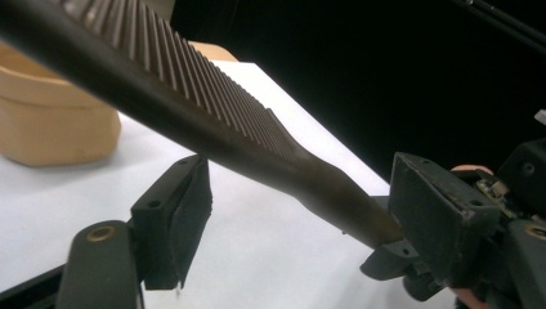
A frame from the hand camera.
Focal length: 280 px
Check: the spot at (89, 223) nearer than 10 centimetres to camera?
No
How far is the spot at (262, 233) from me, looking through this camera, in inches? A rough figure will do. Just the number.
10
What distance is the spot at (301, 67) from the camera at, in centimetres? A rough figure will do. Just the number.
121
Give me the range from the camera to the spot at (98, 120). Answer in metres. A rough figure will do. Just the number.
0.20
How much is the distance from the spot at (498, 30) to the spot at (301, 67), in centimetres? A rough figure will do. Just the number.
67
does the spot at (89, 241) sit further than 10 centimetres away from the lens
No
